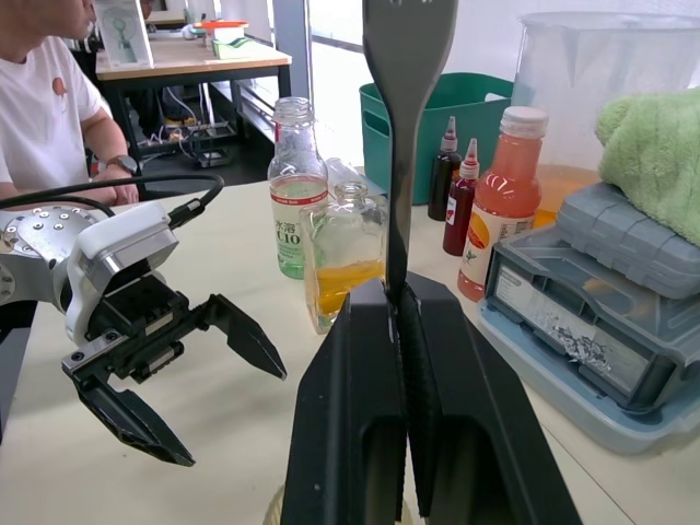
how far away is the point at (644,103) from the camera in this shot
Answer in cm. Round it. The camera is 31 centimetres from the point at (644,103).
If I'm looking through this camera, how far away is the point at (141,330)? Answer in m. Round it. About 0.24 metres from the camera.
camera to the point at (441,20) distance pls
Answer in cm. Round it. The camera is 8 centimetres from the point at (441,20).
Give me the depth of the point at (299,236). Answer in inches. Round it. It's roughly 18 inches from the lens.
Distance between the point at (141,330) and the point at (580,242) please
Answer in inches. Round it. I get 13 inches.
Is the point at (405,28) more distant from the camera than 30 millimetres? Yes.
